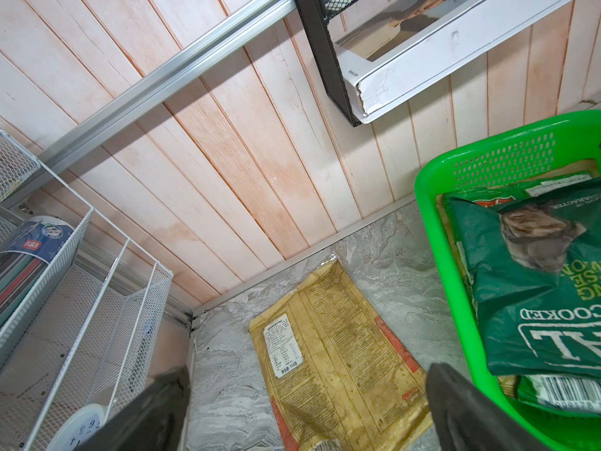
(1) Please say distance from gripper finger tip until the dark green bag at pixel <573, 299>.
Options: 29.8 centimeters | 11.4 centimeters | 18.4 centimeters | 7.1 centimeters
Solution: 29.8 centimeters
